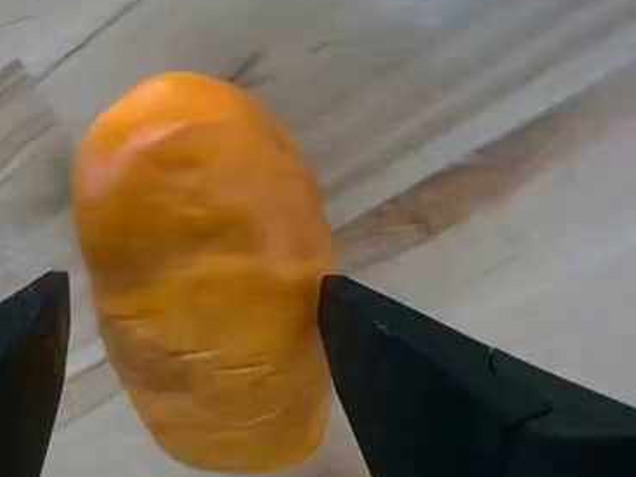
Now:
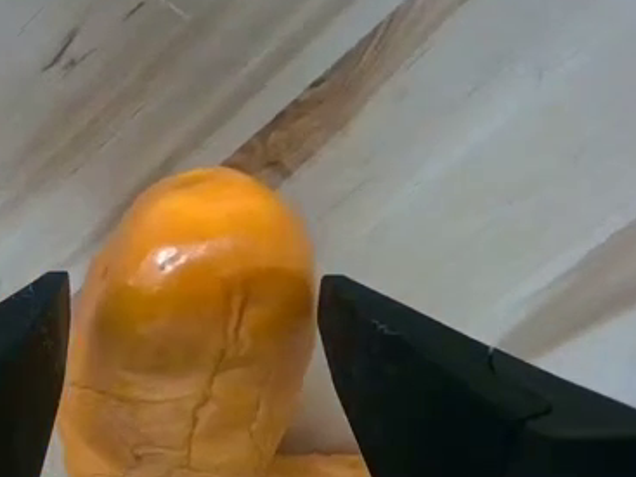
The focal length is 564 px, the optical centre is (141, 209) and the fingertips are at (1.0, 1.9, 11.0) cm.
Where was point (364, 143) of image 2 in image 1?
[518, 219]
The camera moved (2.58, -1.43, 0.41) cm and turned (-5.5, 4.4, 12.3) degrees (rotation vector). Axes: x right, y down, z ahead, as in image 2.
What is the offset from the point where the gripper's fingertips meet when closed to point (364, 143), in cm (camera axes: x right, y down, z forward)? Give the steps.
Match in image 1: (518, 219)
Lens distortion: small
With the camera's turn undone = (518, 219) rotated by (5.5, -4.4, -12.3) degrees = (450, 93)
Shift in x = 450 − 364 = 86 px
Pixels from centre = 450 − 141 = 309 px
Depth = (focal length × move right − pixels from centre × move ahead) / shift = (564 × 2.58 − 309 × 0.41) / 86 = (1455.12 − 126.69) / 86 = 1328.43 / 86 = 15.4 cm
Right of the camera = (x − centre x) × depth / focal length = (364 − 141) × 15.4 / 564 = 6.1 cm
Down from the camera = (y − centre y) × depth / focal length = (143 − 209) × 15.4 / 564 = -1.8 cm
Offset = (right, down, depth) − fingertips = (6.1, -1.8, 15.4) − (1.0, 1.9, 11.0) = (5.1, -3.7, 4.4) cm
Would the fingertips close on that exact spot? no
